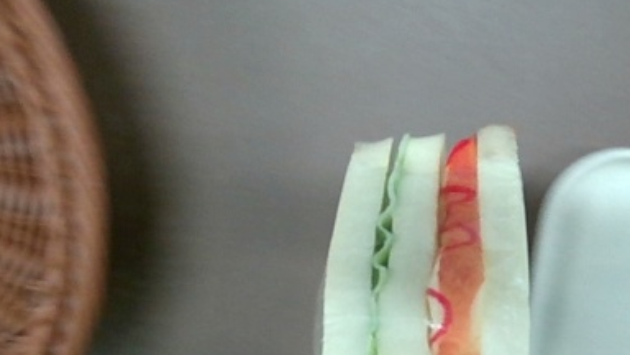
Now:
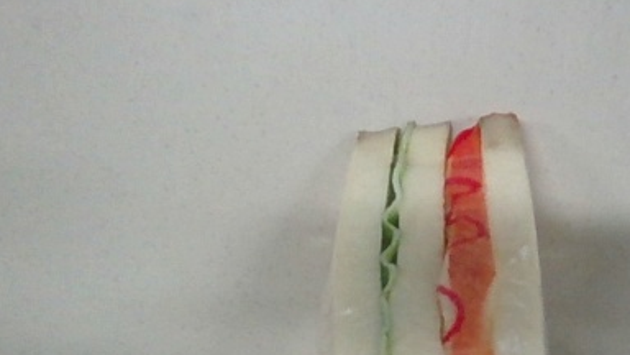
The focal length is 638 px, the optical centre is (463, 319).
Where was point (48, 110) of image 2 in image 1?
[624, 306]
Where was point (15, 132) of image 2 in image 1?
[599, 316]
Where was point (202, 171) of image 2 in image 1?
out of view
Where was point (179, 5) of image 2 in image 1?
out of view
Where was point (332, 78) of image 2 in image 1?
out of view
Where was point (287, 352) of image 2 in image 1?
out of view
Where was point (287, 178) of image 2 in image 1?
out of view
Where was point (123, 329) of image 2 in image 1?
out of view
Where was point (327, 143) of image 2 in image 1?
out of view
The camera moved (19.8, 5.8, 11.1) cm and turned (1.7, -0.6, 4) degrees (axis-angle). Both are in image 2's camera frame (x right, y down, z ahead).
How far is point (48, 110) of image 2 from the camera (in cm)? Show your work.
In image 1: (624, 306)
Lens distortion: small
Corrected for the turn = (624, 306) rotated by (-1.7, 0.6, -4) degrees = (630, 313)
Parallax in x = 630 - 48 = 582 px
Pixels from centre = 630 - 463 = 167 px
Depth = (focal length * move right - pixels from centre * move ahead) / parallax = (638 * 19.8 - 167 * 11.1) / 582 = (12632.4 - 1853.7) / 582 = 10778.7 / 582 = 18.5 cm
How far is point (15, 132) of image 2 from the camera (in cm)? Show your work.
In image 1: (599, 316)
Lens distortion: small
Corrected for the turn = (599, 316) rotated by (-1.7, 0.6, -4) degrees = (606, 325)
Parallax in x = 606 - 15 = 591 px
Pixels from centre = 606 - 463 = 143 px
Depth = (focal length * move right - pixels from centre * move ahead) / parallax = (638 * 19.8 - 143 * 11.1) / 591 = (12632.4 - 1587.3) / 591 = 11045.1 / 591 = 18.7 cm
